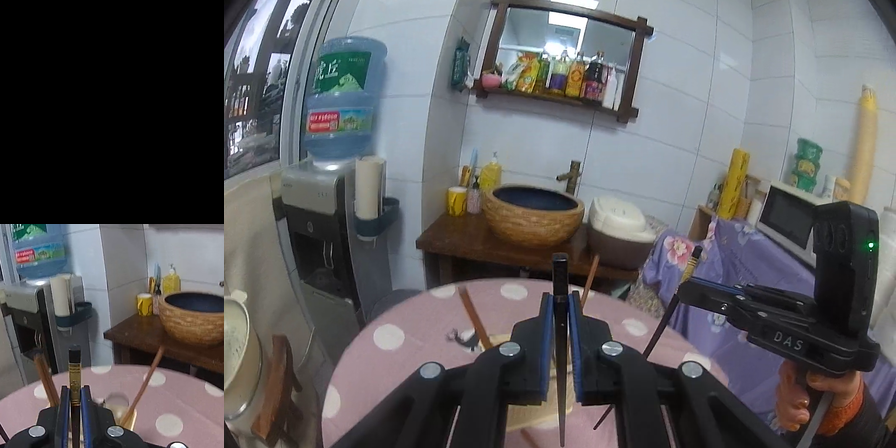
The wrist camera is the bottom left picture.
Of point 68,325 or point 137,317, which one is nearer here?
point 68,325

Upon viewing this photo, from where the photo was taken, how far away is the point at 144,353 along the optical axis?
94.8 centimetres

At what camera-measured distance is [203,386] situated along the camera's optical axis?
1.807ft

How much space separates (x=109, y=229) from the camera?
0.861 m

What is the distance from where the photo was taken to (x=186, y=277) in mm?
1061

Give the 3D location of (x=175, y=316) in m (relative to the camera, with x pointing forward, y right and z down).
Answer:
(0.748, 0.241, -0.072)

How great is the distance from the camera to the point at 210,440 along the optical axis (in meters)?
0.378

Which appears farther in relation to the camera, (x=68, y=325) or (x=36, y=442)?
(x=68, y=325)

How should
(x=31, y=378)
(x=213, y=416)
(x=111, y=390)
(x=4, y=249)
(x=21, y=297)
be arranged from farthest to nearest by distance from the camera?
(x=31, y=378) → (x=4, y=249) → (x=21, y=297) → (x=111, y=390) → (x=213, y=416)

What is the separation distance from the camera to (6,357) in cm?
107.8

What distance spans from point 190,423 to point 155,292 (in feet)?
2.741

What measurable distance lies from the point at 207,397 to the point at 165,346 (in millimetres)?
308

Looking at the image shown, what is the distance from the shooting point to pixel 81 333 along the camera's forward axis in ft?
3.554

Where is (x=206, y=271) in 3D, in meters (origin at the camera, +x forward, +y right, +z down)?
(0.974, 0.519, -0.338)

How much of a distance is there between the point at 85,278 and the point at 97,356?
447mm

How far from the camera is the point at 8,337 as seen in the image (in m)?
1.068

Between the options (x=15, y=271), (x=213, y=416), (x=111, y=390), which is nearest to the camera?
(x=213, y=416)

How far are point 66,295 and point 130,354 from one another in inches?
15.32

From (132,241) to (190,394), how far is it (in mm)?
836

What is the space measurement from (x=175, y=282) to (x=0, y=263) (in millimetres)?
975

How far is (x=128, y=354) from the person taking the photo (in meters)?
0.936

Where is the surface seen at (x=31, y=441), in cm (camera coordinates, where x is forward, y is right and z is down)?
(6.8, -3.0, 4.2)

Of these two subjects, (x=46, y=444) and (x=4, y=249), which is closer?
(x=46, y=444)
